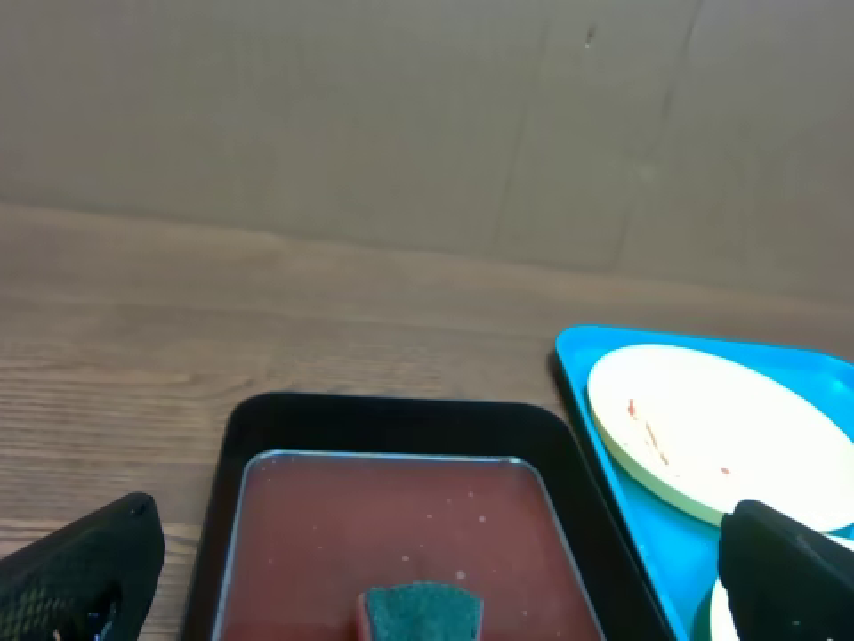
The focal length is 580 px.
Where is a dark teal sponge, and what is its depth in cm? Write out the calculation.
Position in the image: (418, 611)
Opposite edges: (358, 611), (481, 611)
Apparent size = 481 - 358 = 123 px
True size ~ 5.0 cm
Distance = focal length * true size / apparent size = 580 * 5.0 / 123 = 23.6 cm
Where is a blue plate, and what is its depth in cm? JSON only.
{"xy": [851, 394], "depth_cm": 49.9}
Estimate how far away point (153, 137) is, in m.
0.530
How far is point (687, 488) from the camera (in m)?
0.339
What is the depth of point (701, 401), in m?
0.449
